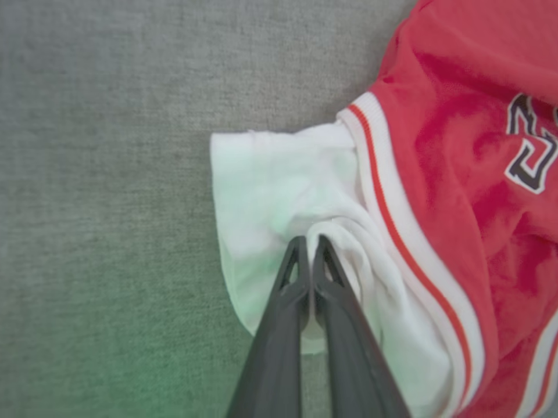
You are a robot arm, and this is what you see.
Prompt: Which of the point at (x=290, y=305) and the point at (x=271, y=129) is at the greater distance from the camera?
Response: The point at (x=271, y=129).

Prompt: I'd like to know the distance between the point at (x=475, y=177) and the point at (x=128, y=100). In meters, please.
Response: 0.133 m.

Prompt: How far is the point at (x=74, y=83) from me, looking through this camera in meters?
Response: 0.095 m.

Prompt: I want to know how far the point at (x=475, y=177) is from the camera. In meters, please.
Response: 0.109 m.

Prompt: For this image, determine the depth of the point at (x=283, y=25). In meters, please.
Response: 0.111 m.

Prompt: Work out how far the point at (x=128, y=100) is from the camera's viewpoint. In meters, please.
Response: 0.098 m.

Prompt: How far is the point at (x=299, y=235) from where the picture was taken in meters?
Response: 0.093 m.

